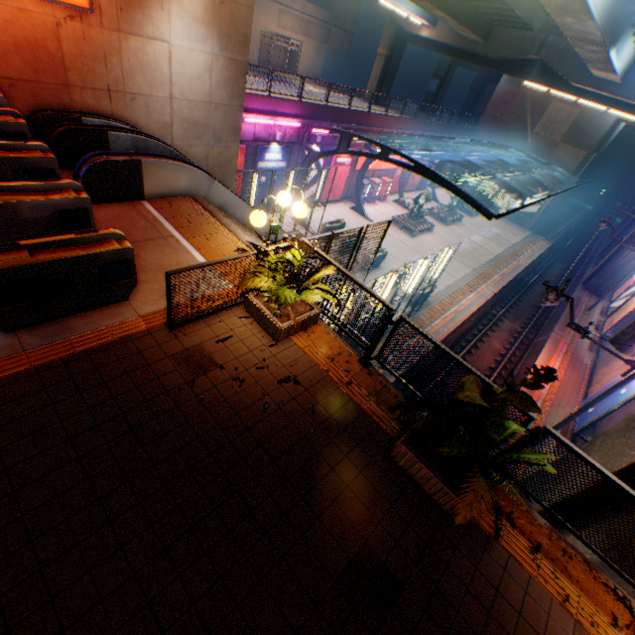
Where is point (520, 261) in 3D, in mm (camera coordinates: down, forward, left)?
(-5391, 30531, -19511)

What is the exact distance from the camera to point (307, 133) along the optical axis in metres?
20.4

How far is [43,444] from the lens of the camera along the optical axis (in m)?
3.68

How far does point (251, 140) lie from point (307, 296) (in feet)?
56.4

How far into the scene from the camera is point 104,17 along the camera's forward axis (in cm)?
875

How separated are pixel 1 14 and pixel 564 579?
15.5 meters

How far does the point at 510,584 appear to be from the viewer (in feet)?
12.9

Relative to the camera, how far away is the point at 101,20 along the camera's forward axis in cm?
874

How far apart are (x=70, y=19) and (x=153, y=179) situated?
497 centimetres

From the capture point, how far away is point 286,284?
5.31 metres

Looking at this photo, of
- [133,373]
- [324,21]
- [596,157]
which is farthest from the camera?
[596,157]

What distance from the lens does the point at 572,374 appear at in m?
18.8

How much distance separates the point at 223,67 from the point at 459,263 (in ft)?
70.8

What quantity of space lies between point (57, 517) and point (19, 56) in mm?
11191

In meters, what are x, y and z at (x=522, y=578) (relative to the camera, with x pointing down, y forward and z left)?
(3.30, 4.01, -2.59)

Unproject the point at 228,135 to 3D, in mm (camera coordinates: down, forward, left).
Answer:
(-7629, 13305, 3721)

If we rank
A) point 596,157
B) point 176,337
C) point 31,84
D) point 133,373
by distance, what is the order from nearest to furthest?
point 133,373
point 176,337
point 31,84
point 596,157

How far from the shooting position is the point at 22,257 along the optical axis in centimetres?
412

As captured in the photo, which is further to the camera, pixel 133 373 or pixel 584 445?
pixel 584 445

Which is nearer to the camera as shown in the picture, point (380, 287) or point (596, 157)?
point (380, 287)

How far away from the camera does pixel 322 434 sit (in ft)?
15.5

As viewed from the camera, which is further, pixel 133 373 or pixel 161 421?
pixel 133 373

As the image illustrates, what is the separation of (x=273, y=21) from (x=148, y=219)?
134ft
